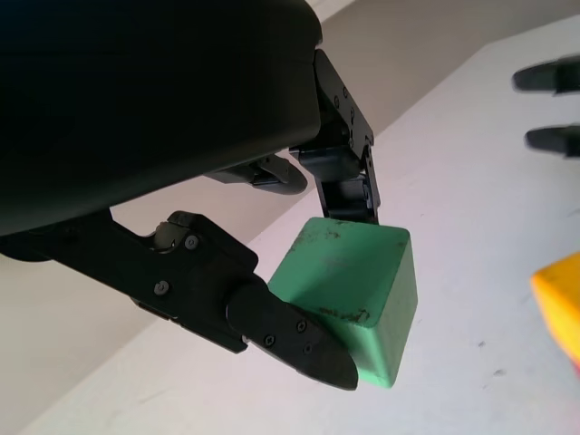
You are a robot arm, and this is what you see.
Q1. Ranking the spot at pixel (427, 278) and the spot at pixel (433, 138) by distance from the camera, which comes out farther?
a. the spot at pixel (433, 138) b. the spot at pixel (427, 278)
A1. a. the spot at pixel (433, 138)

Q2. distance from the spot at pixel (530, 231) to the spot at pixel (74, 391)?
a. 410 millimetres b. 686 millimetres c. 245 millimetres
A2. b. 686 millimetres

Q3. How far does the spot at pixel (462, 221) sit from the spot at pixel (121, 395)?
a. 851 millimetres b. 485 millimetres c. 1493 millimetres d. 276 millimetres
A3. b. 485 millimetres

